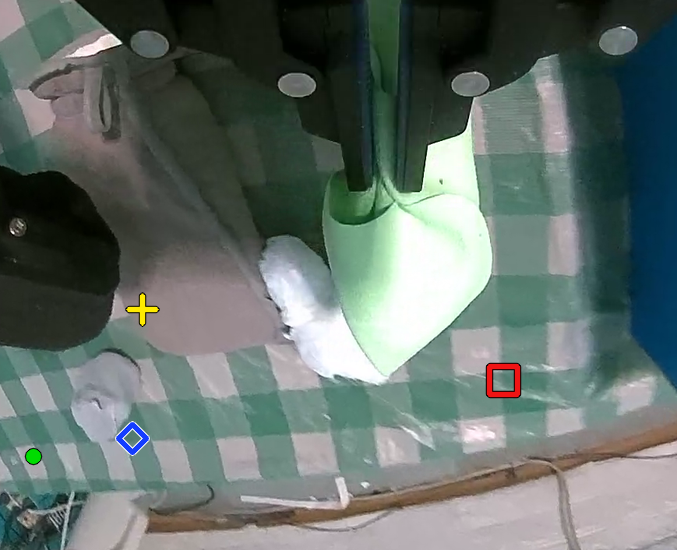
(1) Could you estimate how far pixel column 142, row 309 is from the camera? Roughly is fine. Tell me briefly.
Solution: Pixel column 142, row 309 sits about 281mm away.
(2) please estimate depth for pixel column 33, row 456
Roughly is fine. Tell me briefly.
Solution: I'd estimate 377mm.
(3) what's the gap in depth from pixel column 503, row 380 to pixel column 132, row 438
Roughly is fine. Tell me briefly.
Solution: Around 64mm, I think.
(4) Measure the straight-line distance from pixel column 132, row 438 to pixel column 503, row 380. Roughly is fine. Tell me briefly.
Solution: I'd say 294mm.
